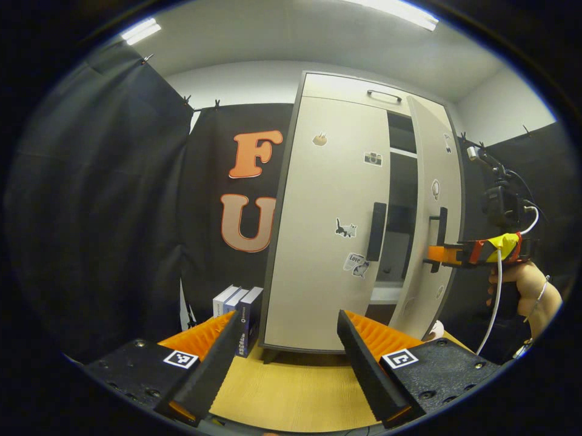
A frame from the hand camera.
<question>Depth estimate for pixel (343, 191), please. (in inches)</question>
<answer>17.4in</answer>
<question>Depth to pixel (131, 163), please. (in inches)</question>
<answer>22.6in</answer>
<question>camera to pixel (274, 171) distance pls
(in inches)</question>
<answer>36.6in</answer>
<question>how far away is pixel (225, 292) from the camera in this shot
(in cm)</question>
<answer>55.2cm</answer>
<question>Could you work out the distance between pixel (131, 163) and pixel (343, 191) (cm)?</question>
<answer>82.2cm</answer>
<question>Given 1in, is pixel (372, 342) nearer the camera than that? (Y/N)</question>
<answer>N</answer>
